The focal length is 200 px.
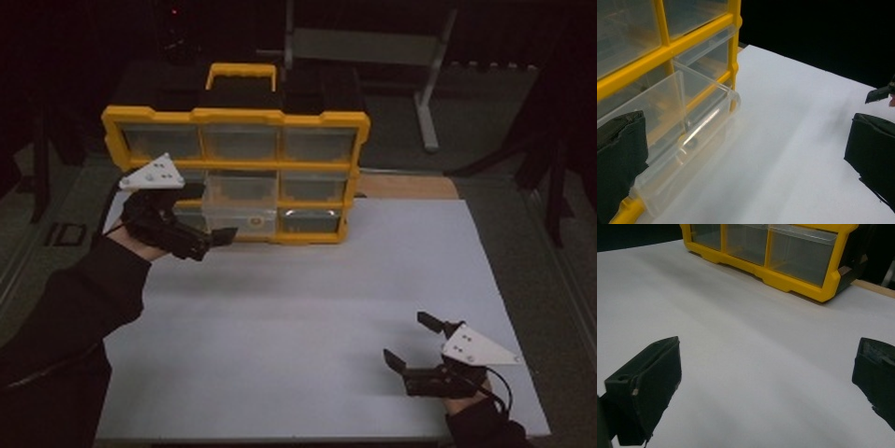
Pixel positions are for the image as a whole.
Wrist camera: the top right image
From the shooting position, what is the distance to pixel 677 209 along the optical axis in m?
0.294

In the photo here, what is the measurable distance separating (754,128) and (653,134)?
23.4cm

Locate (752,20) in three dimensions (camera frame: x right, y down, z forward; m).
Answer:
(0.024, -0.334, 0.748)

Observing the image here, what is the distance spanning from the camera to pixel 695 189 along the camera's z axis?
31.9cm

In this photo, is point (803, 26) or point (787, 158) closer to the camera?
point (787, 158)

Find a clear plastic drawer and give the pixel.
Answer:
[683,140]

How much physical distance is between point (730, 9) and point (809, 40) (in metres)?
0.489

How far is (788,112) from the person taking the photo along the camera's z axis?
46.3cm

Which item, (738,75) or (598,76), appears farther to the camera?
(738,75)

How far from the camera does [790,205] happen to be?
1.054 feet

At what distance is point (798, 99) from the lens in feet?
1.636

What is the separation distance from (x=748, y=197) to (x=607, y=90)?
25.2 centimetres

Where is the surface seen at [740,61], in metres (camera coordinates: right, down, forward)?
(-0.016, -0.147, 0.589)

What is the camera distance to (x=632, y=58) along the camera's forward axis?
0.581ft

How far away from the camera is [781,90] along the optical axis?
51.3cm

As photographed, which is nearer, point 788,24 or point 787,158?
point 787,158

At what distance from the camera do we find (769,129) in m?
0.424

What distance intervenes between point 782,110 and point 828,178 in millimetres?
169
